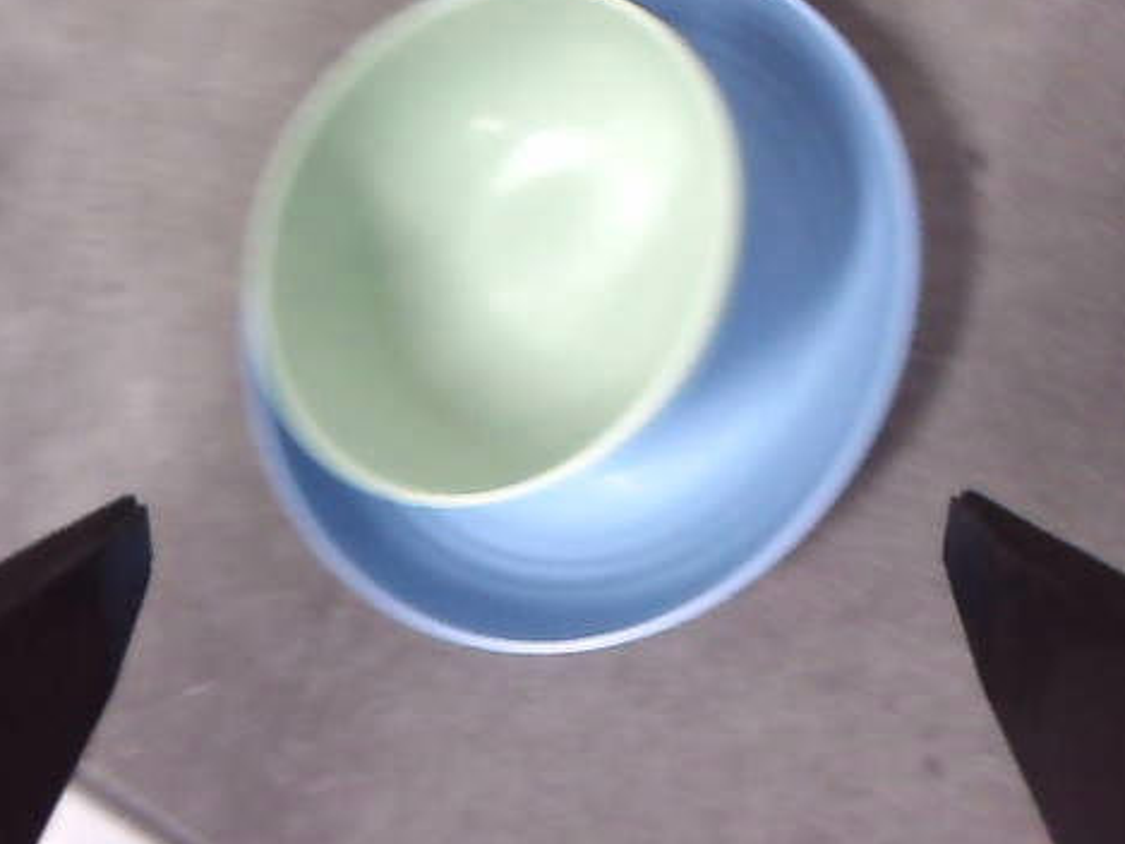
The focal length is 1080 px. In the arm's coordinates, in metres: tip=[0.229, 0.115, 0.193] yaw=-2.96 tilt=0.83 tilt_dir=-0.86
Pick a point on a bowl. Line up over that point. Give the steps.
Bowl: pixel (492, 238)
Where the gripper would land: (886, 584)
Offset right in the picture ≈ -0.105 m
Offset up in the picture ≈ 0.103 m
Picture right, in the arm's axes = (cos(yaw), sin(yaw)) = (cos(-2.96), sin(-2.96)) = (-0.984, -0.181)
Picture up, in the arm's axes = (-sin(yaw), cos(yaw)) = (0.181, -0.984)
Move = offset right × picture right + offset up × picture up = -0.105 × (-0.984, -0.181) + 0.103 × (0.181, -0.984) = (0.122, -0.082) m
Goal = tip + move = (0.229, 0.115) + (0.122, -0.082) = (0.351, 0.033) m
Distance to move = √(0.122² + (-0.082)²) = 0.147 m
Lined up already (within 0.02 m)? 0.147 ≥ 0.02, so no
